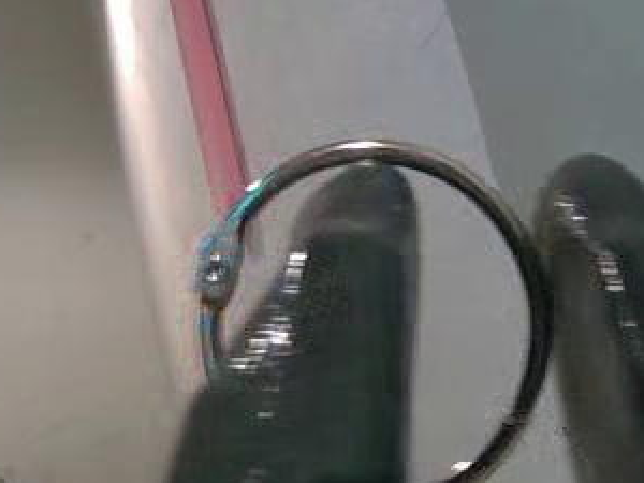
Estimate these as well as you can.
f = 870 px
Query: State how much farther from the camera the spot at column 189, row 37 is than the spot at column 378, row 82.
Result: 13.7 inches
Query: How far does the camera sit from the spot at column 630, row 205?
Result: 3.4 inches
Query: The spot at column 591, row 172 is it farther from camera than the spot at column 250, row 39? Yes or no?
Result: no
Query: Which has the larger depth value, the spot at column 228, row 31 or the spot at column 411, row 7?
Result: the spot at column 228, row 31
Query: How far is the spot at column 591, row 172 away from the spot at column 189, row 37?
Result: 23.8 inches
